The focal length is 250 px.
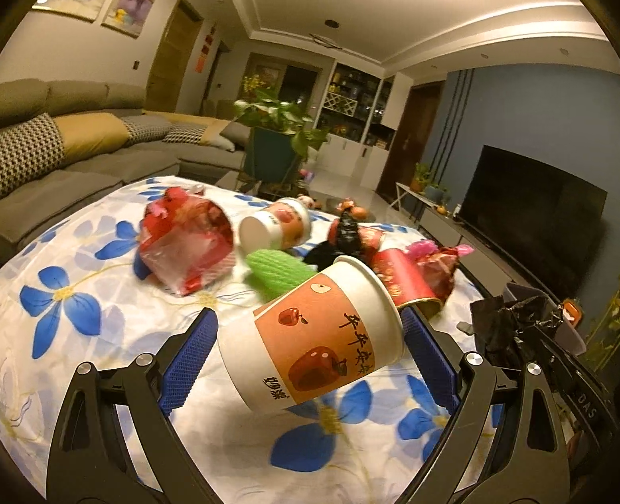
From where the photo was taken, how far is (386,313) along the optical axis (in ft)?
0.335

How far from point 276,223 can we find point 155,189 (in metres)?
0.249

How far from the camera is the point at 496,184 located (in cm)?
165.3

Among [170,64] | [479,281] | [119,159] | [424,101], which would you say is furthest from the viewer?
[424,101]

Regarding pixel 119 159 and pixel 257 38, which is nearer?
pixel 119 159

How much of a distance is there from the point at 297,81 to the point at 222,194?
4.999 m

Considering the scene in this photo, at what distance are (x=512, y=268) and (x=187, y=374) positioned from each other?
81.57 inches

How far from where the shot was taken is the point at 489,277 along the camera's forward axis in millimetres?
1413

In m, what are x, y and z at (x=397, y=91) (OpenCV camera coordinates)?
(1.656, -3.002, 3.645)

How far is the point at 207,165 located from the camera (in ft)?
4.689

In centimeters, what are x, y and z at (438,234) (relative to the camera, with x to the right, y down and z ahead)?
(122.9, -15.7, 209.3)

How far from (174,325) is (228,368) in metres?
0.108

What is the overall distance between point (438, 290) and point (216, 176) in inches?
60.53

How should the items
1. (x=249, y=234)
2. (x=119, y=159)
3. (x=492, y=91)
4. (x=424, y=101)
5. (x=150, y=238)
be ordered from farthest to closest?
(x=424, y=101) > (x=492, y=91) > (x=119, y=159) > (x=249, y=234) > (x=150, y=238)

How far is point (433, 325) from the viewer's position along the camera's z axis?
0.885 ft

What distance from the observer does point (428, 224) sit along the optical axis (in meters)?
2.273

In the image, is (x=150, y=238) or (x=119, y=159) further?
(x=119, y=159)

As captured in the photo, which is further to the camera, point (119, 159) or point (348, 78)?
point (348, 78)

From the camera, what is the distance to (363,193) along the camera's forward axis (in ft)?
12.698

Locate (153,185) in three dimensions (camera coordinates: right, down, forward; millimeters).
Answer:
(-297, -124, 378)

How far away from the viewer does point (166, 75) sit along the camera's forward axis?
6.713 feet

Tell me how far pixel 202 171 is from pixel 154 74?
1.877 meters

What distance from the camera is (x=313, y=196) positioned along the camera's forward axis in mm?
1116
